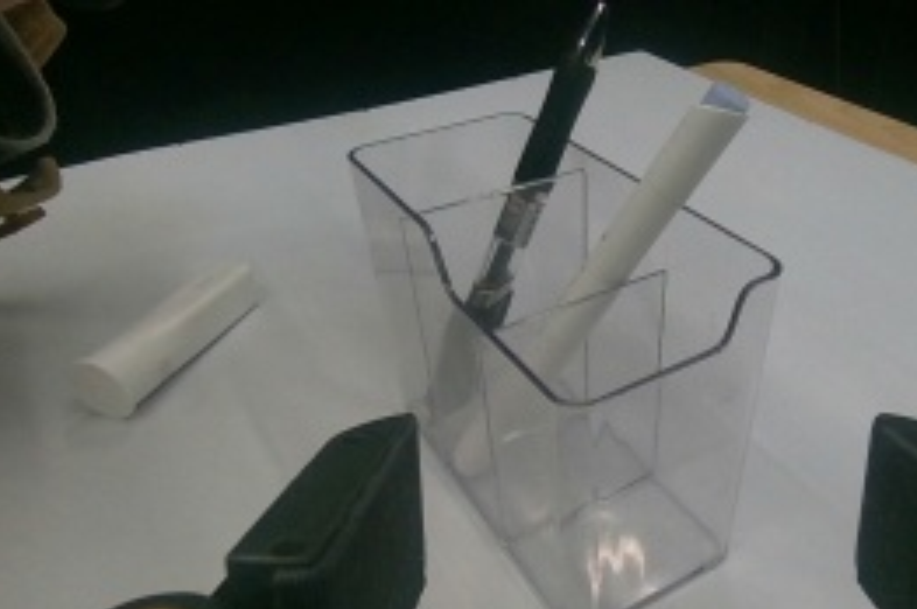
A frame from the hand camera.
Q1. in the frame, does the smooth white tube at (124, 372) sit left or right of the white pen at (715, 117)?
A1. Left

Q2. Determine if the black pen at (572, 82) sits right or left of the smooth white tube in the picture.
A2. Right

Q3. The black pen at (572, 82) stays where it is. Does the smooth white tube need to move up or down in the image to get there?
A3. Up

